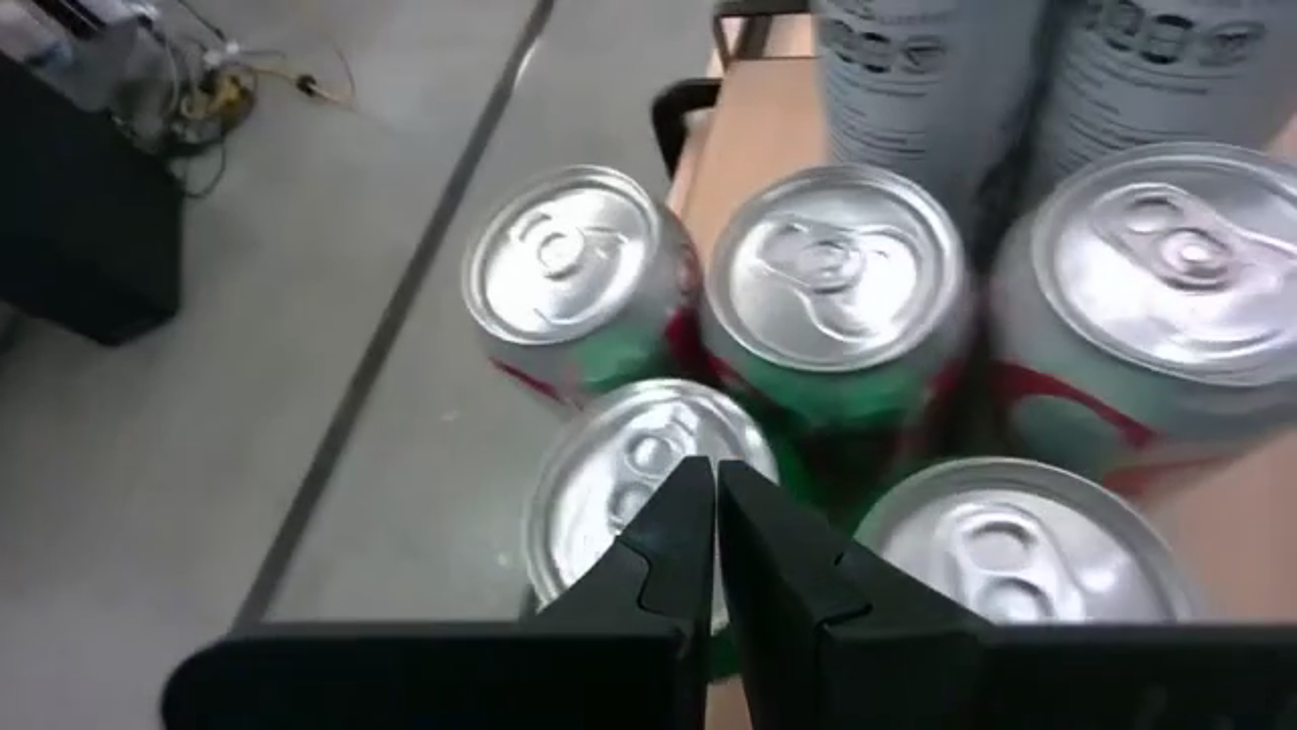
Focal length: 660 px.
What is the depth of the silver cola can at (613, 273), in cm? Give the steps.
Real size ≈ 5.8 cm
Edges: (474, 317), (693, 249)
Size in the image = √((693 − 474)² + (317 − 249)²) = 229 px
Distance = focal length × real size / size in the image = 660 × 5.8 / 229 = 16.7 cm
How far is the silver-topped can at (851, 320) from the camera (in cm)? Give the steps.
Real size ≈ 6.5 cm
Edges: (756, 197), (928, 420)
Size in the image = √((928 − 756)² + (420 − 197)²) = 282 px
Distance = focal length × real size / size in the image = 660 × 6.5 / 282 = 15.2 cm
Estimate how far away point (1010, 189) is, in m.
0.20
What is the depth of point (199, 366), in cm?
181.7
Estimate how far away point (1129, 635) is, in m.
0.04
